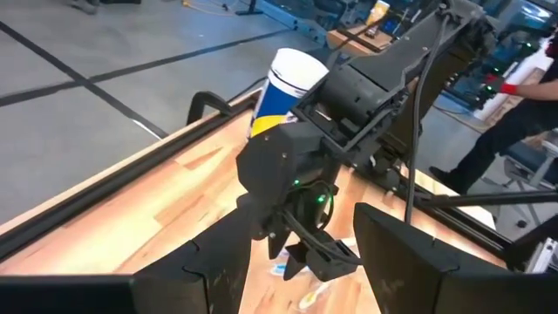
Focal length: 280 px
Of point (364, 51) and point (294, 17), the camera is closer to point (364, 51).
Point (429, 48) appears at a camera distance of 0.31 meters.
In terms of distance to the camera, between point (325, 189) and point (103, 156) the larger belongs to point (103, 156).
